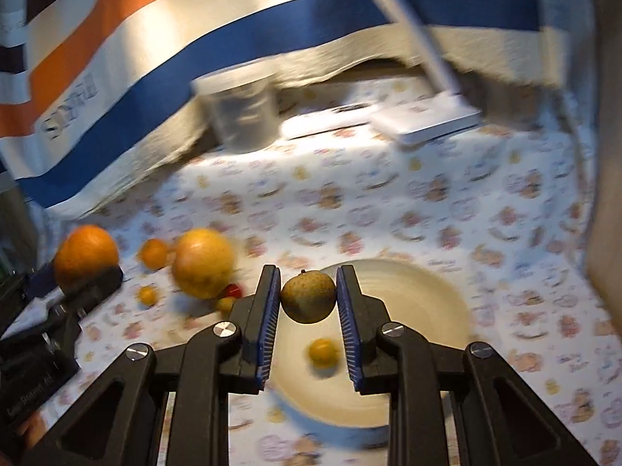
[request] Suppose the tiny orange fruit at pixel column 147, row 295 is to be moved into the grey cup's column of the photo. Is the needed shift toward the left?
[reply] No.
[request] After a horizontal flip of the picture, would the white desk lamp sit further to the left or right than the mandarin at pixel column 153, row 252?
[reply] Left.
[request] Does the right side of the frame lie nearer to the big yellow-orange fruit at pixel column 204, row 263 than the left side does?
[reply] No.
[request] A guess about which side of the small orange fruit at pixel column 323, row 352 the tiny orange fruit at pixel column 147, row 295 is on turned out correct. Which side was guessed, left or right?
[reply] Left.
[request] After rotating the image 180 degrees, would the grey cup be shown higher than the big yellow-orange fruit at pixel column 204, row 263?
[reply] No.
[request] Does the small brownish-green round fruit at pixel column 308, row 300 miss out on being the less distant of it and the mandarin at pixel column 153, row 252 from the lens?
[reply] No.
